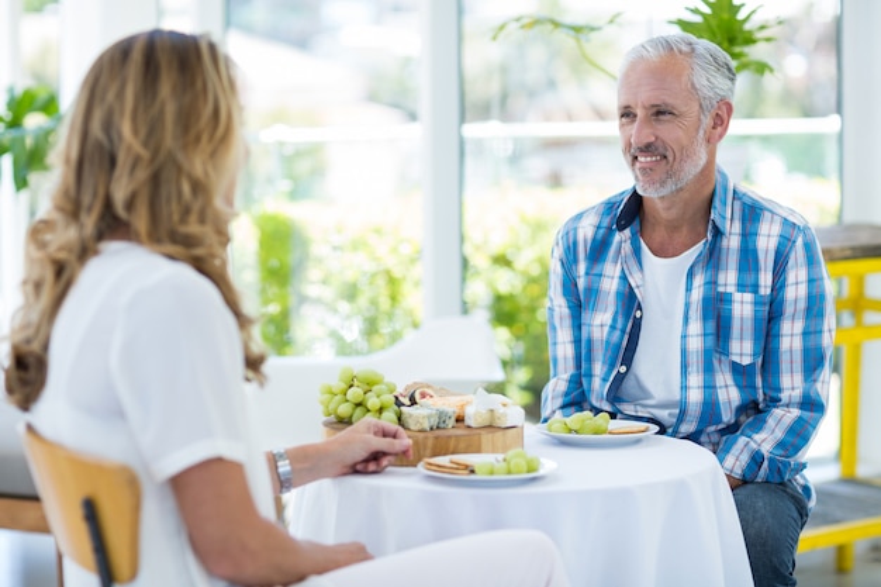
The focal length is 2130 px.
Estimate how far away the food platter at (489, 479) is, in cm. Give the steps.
Endpoints: (417, 468), (556, 468)
True size ~ 24.2 cm
Size in the image = 556 - 417 = 139 px
Distance = focal length * true size / size in the image = 2130 * 24.2 / 139 = 370.8 cm
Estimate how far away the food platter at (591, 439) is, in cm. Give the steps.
Endpoints: (543, 434), (659, 427)
True size ~ 23.4 cm
Size in the image = sqrt((659 - 543)**2 + (434 - 427)**2) = 116 px
Distance = focal length * true size / size in the image = 2130 * 23.4 / 116 = 429.7 cm
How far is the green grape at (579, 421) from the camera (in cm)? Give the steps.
Endpoints: (568, 428), (590, 412)
True size ~ 5.6 cm
Size in the image = sqrt((590 - 568)**2 + (428 - 412)**2) = 27 px
Distance = focal length * true size / size in the image = 2130 * 5.6 / 27 = 441.8 cm
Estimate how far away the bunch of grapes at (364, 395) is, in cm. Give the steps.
Endpoints: (320, 395), (396, 395)
True size ~ 15.1 cm
Size in the image = 396 - 320 = 76 px
Distance = focal length * true size / size in the image = 2130 * 15.1 / 76 = 423.2 cm
